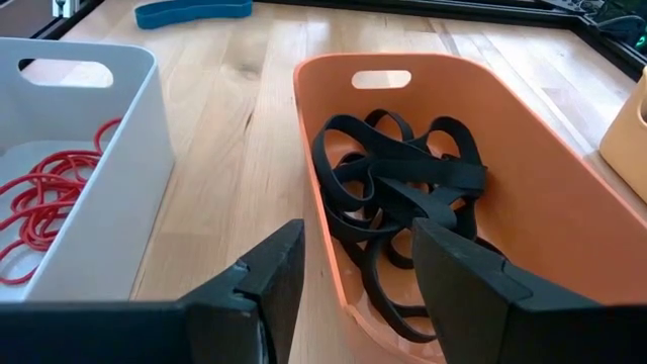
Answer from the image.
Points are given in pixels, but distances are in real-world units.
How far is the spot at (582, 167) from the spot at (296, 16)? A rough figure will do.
Looks like 410 millimeters.

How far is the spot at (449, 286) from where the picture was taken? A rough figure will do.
Somewhere near 79 millimeters.

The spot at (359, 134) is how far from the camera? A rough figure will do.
Estimated at 221 millimeters.

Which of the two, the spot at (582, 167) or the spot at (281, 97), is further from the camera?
Looks like the spot at (281, 97).

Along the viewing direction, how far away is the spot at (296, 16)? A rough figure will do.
It's 468 millimeters away.

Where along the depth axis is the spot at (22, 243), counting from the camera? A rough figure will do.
It's 194 millimeters away.

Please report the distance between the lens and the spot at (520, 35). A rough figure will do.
Close to 492 millimeters.

